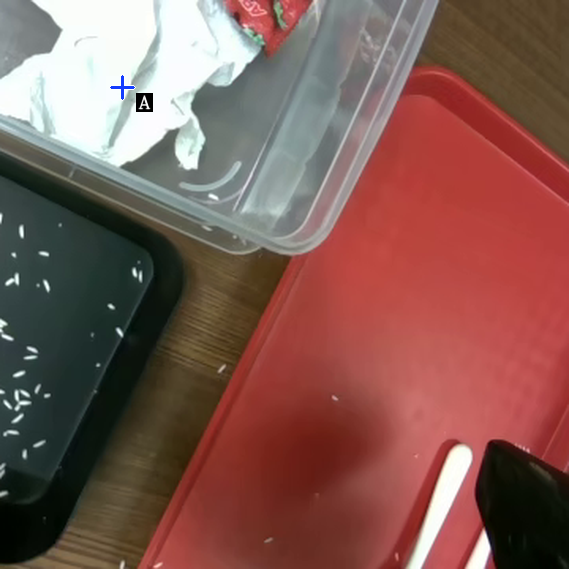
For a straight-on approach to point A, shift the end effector five centimetres left and five centimetres up.
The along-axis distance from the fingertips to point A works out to nineteen centimetres.
